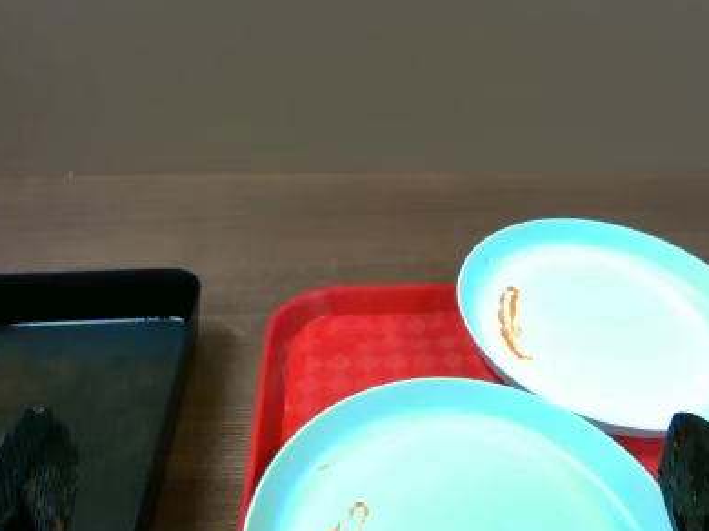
| fingertip-to-back plate at (613, 319) distance | 33.4 cm |
| fingertips to the tray at (329, 346) along approach axis | 23.5 cm |
| hand lateral shift for the tray at (329, 346) | 2.4 cm to the left |
